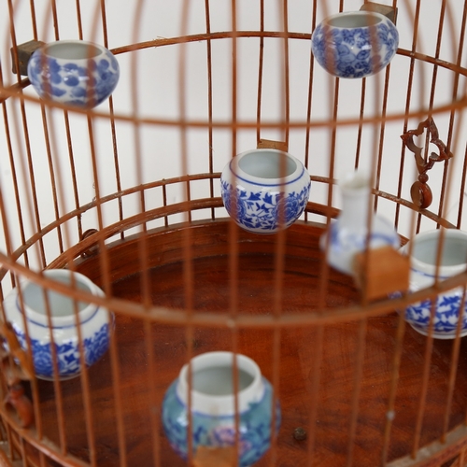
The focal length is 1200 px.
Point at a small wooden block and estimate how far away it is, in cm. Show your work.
Location: (381, 273)
Endpoints: (355, 276), (409, 268)
Span in pixels = √((409 - 355)² + (276 - 268)²) = 55 px
Physical span ≈ 2.3 cm
Depth = focal length × physical span / span in pixels = 1200 × 2.3 / 55 = 50.2 cm
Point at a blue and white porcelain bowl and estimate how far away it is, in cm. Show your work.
Location: (59, 324)
Endpoints: (20, 286), (96, 360)
Span in pixels = √((96 - 20)² + (360 - 286)²) = 106 px
Physical span ≈ 5.3 cm
Depth = focal length × physical span / span in pixels = 1200 × 5.3 / 106 = 60.0 cm
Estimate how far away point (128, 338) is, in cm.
67.7
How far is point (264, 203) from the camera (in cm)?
65.6
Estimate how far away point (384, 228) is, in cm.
50.4
